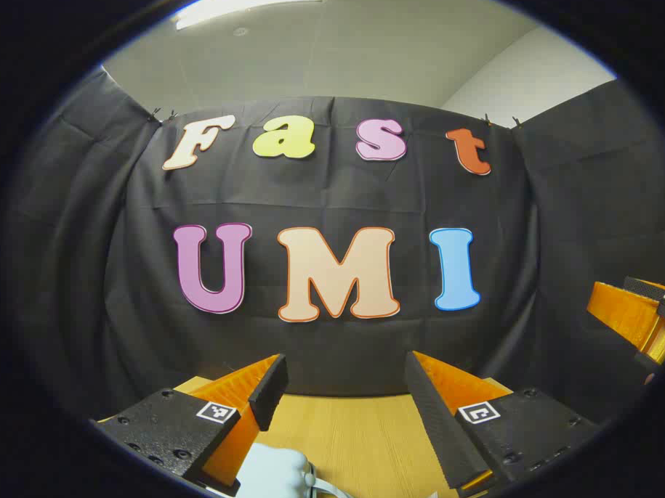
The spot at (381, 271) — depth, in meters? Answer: 0.643 meters.
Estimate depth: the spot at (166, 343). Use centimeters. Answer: 64.8 centimeters.
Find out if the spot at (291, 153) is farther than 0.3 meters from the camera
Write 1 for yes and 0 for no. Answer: 1
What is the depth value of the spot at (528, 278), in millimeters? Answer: 605 millimeters.
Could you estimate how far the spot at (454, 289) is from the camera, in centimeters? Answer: 63.3 centimeters.
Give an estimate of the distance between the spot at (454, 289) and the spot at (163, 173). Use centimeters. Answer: 118.9 centimeters.
